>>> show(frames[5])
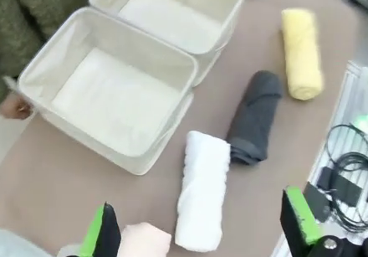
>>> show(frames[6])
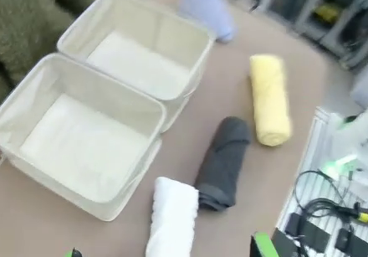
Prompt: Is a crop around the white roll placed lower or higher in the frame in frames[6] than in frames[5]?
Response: lower

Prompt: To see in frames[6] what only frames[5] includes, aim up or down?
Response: down

